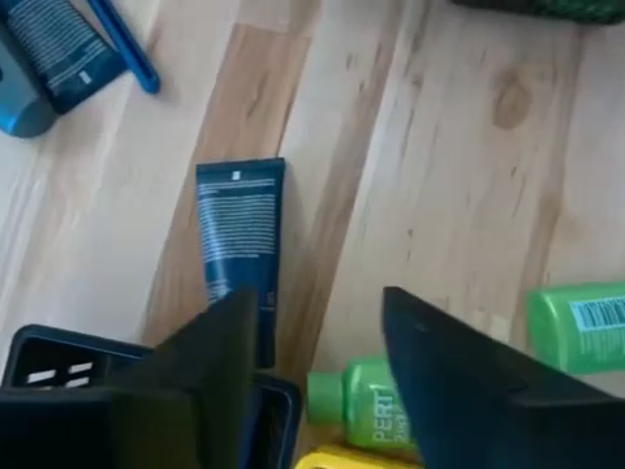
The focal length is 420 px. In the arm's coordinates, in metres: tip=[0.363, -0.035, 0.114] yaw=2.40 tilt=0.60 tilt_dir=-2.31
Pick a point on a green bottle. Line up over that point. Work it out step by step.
Green bottle: pixel (367, 407)
Spot straight below the gripper: (304, 327)
Gap right in the image ~ 0.026 m
Gap up in the image ~ -0.034 m
Image right, in the arm's axes = (cos(yaw), sin(yaw)) = (cos(2.40), sin(2.40)) = (-0.737, 0.675)
Image up, in the arm's axes = (-sin(yaw), cos(yaw)) = (-0.675, -0.737)
Move = gap right * image right + gap up * image up = 0.026 * (-0.737, 0.675) + (-0.034) * (-0.675, -0.737) = (0.004, 0.043) m
Goal = tip + move = (0.363, -0.035) + (0.004, 0.043) = (0.367, 0.008) m
Length of the move = sqrt(0.004**2 + 0.043**2) = 0.043 m
Lined up before moving (within 0.02 m)? 0.043 >= 0.02, so no
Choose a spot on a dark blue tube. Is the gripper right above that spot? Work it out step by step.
Dark blue tube: pixel (238, 241)
Spot straight below the gripper: (304, 327)
Gap right in the image ~ -0.029 m
Gap up in the image ~ 0.038 m
Image right, in the arm's axes = (cos(yaw), sin(yaw)) = (cos(2.40), sin(2.40)) = (-0.737, 0.675)
Image up, in the arm's axes = (-sin(yaw), cos(yaw)) = (-0.675, -0.737)
Move = gap right * image right + gap up * image up = -0.029 * (-0.737, 0.675) + 0.038 * (-0.675, -0.737) = (-0.004, -0.048) m
Goal = tip + move = (0.363, -0.035) + (-0.004, -0.048) = (0.359, -0.083) m
Length of the move = sqrt((-0.004)**2 + (-0.048)**2) = 0.048 m
Lined up (within 0.02 m)? 0.048 >= 0.02, so no
